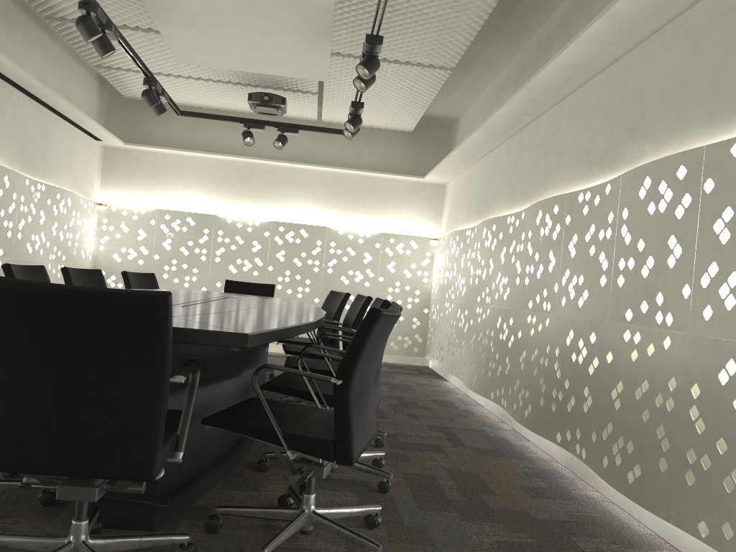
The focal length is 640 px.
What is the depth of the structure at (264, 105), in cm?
562.5
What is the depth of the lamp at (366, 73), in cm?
349.5
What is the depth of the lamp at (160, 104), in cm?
460.1
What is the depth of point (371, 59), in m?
3.210
